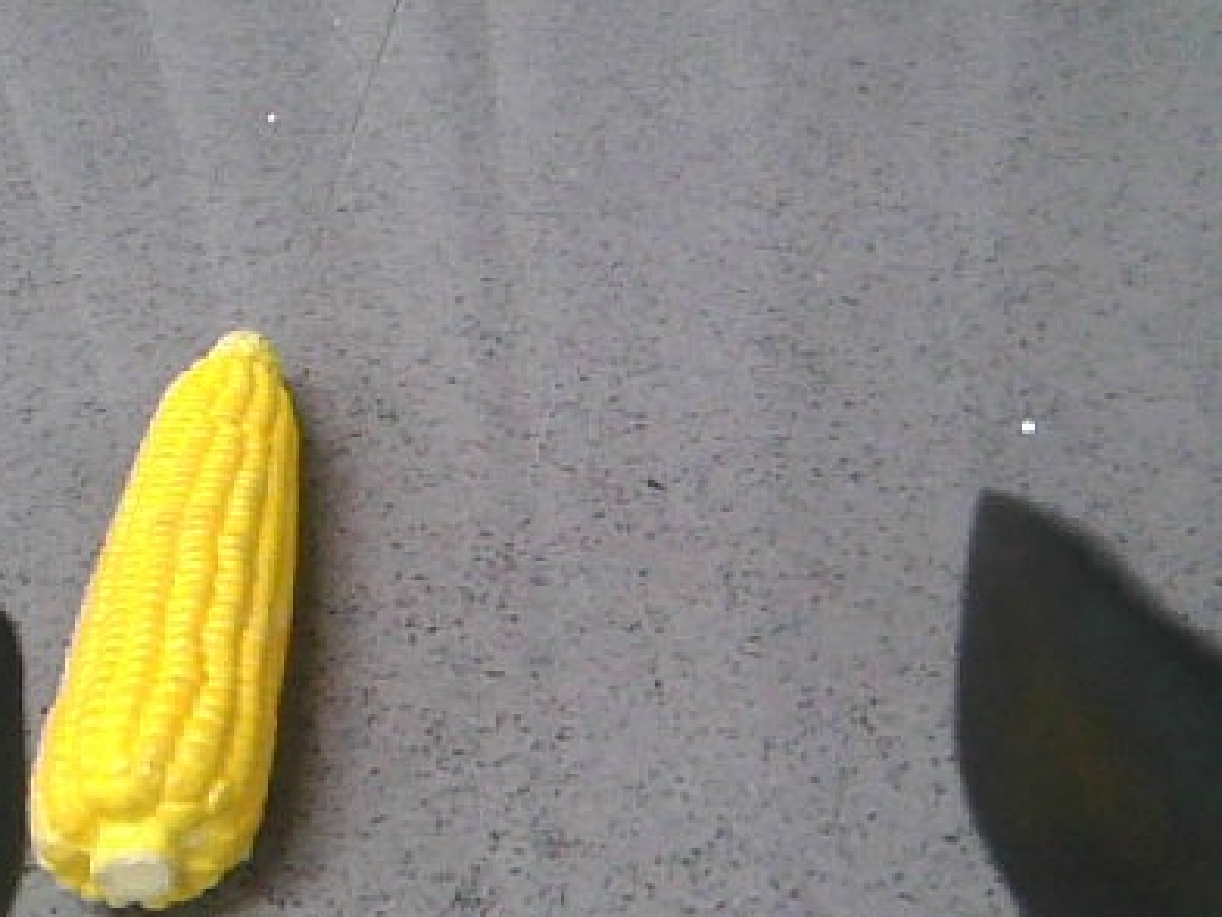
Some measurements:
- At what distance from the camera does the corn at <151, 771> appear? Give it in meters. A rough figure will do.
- around 0.31 meters
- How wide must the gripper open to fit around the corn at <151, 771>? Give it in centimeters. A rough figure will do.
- around 5 centimeters
